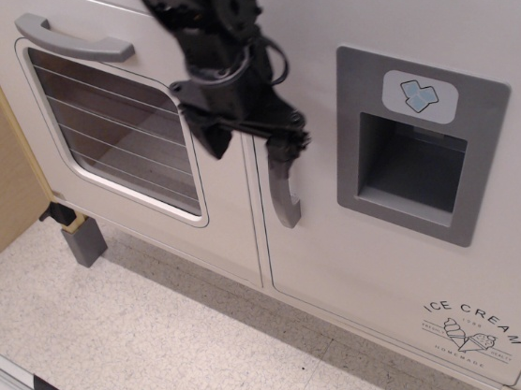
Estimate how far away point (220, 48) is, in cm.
32.0
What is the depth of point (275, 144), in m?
0.38
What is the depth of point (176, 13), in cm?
32.0
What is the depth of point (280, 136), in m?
0.38
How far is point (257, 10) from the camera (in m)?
0.34
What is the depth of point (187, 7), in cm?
27.7
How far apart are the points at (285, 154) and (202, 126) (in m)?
0.07
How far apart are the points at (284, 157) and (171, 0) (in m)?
0.15
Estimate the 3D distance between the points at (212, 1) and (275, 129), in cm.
11.3
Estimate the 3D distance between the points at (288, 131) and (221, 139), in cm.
8.0
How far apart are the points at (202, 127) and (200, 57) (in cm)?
8.5
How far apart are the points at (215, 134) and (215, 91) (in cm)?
7.5
